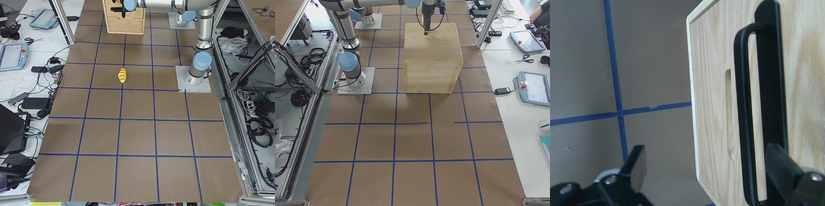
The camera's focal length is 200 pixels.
Q: Would a 30 millimetres advance of the TCP along its approach vector fall short of the black handle near (744, 129)? True or false?
A: false
Q: Please give the horizontal and the vertical move that line up the jaws with the black handle near (744, 129). I need it in mm.
A: right 34 millimetres / up 13 millimetres
